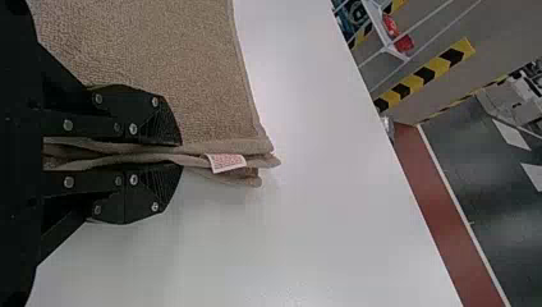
Checking: how far is point <341, 289> from my camera right now, in mm? Just the number.

250

Checking: how far is point <115, 201> from my camera right now, in mm? Just the number.

147

Checking: how far is point <24, 293> from my camera right now, in mm? Just the number.

106

Checking: how far is point <437, 173> from my camera right now, in mm? Just the number.

2597

Checking: how far is point <371, 81> from my camera right now, in mm? Just the number.

2258

Checking: how far is point <302, 246> from my camera right now, in mm? Just the number.

249

Estimate depth: point <467, 129>. Measure in mm. Just the number.

3979

How far is point <467, 129> located from point <437, 173>, in mm? Just the number.

1932

